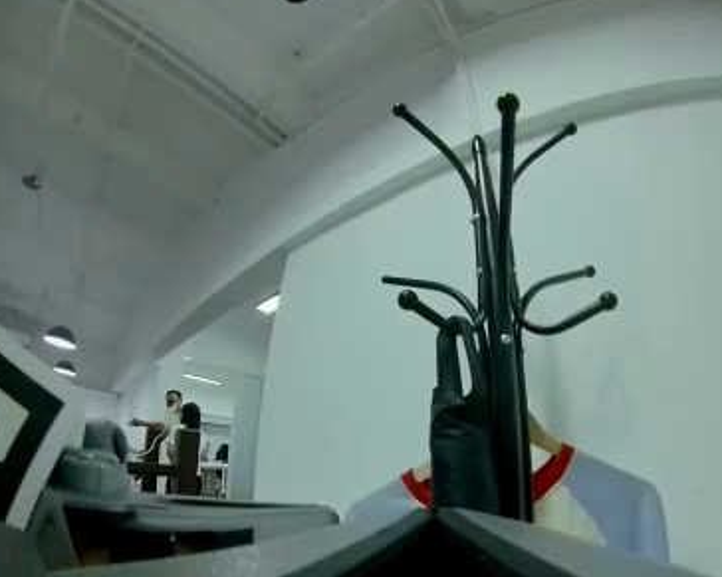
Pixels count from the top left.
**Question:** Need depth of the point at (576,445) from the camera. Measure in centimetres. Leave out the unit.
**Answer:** 41.6

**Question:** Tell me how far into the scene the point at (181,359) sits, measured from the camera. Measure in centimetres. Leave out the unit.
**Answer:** 447.5

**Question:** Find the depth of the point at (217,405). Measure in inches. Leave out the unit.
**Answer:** 188.6

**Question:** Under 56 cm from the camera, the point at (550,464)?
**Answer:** yes

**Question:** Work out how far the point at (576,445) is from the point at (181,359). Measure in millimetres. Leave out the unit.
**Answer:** 5240

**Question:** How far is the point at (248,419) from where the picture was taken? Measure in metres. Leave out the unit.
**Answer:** 4.688

